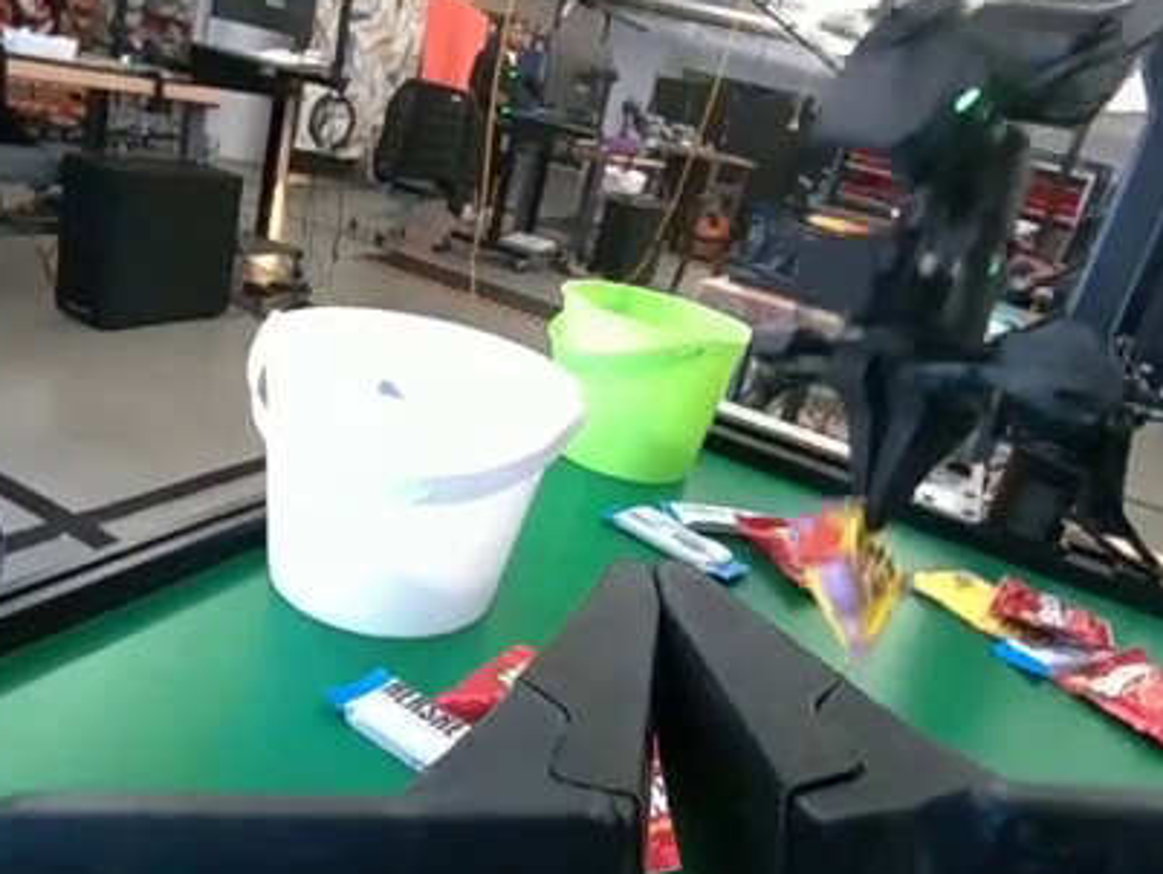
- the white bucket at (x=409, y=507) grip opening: 0.119 m
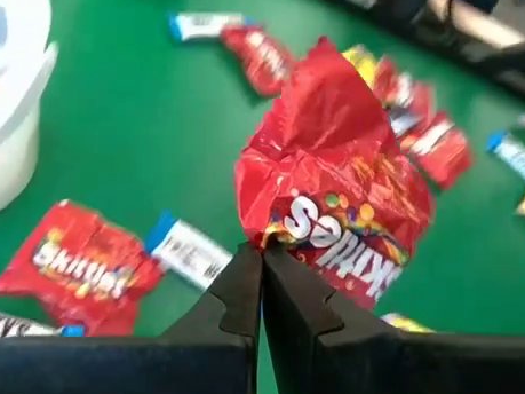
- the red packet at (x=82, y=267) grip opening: 0.079 m
